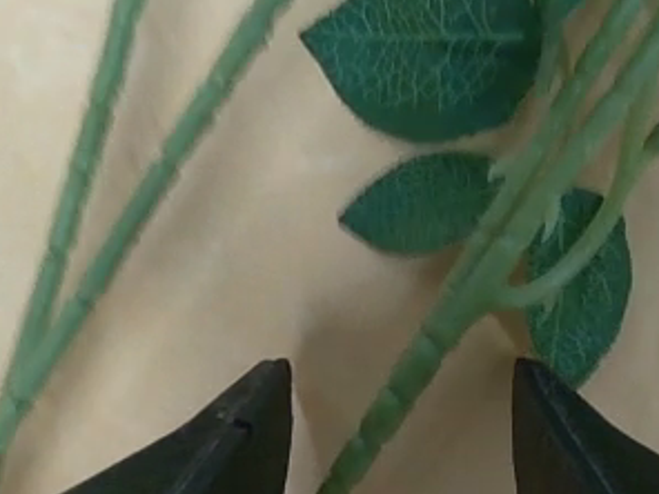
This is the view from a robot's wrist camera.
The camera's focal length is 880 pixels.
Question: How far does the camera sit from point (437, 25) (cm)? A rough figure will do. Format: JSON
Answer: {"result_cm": 14}

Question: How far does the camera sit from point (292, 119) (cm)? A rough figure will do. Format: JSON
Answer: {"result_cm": 16}

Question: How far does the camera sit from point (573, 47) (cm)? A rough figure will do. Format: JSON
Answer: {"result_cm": 13}

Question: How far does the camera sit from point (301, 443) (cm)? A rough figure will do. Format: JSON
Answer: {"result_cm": 16}

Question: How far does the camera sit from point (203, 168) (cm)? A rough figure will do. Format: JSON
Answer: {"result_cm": 16}

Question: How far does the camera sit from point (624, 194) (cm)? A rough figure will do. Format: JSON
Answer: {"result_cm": 13}

